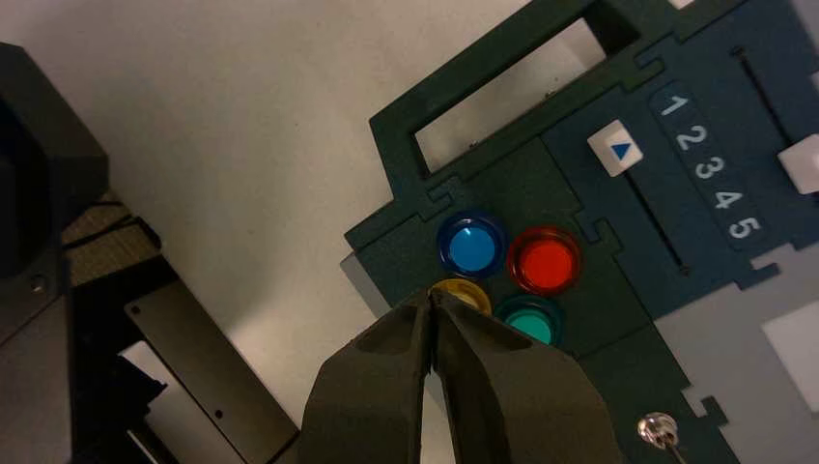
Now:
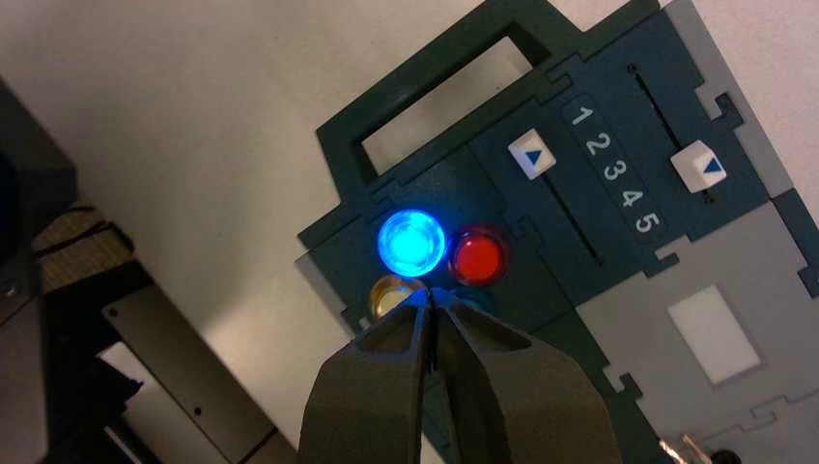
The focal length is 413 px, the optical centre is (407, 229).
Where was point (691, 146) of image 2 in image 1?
[805, 141]
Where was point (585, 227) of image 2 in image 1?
[671, 232]
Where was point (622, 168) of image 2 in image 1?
[718, 165]
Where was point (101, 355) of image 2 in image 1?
[123, 354]
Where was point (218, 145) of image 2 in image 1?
[252, 137]
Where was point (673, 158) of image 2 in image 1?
[781, 154]
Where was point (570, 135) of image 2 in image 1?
[658, 128]
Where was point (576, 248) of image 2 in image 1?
[658, 255]
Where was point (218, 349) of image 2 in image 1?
[245, 351]
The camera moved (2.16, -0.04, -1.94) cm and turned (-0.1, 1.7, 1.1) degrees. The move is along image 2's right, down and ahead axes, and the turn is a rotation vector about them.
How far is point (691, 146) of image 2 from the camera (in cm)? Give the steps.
Same point in image 1: (805, 141)
Lens distortion: small
Corrected for the turn = (805, 141) rotated by (0.1, -1.7, -1.1) degrees = (780, 135)
Shift in x = 780 − 691 = 89 px
Pixels from centre = 780 − 407 = 373 px
Depth = (focal length × move right − pixels from centre × move ahead) ÷ shift = (413 × 2.16 − 373 × (-1.94)) ÷ 89 = (892.08 − (-723.62)) ÷ 89 = 1615.7 ÷ 89 = 18.2 cm
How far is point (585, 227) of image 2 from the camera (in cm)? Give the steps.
Same point in image 1: (671, 232)
Lens distortion: small
Corrected for the turn = (671, 232) rotated by (0.1, -1.7, -1.1) degrees = (654, 226)
Shift in x = 654 − 585 = 69 px
Pixels from centre = 654 − 407 = 247 px
Depth = (focal length × move right − pixels from centre × move ahead) ÷ shift = (413 × 2.16 − 247 × (-1.94)) ÷ 69 = (892.08 − (-479.18)) ÷ 69 = 1371.26 ÷ 69 = 19.9 cm
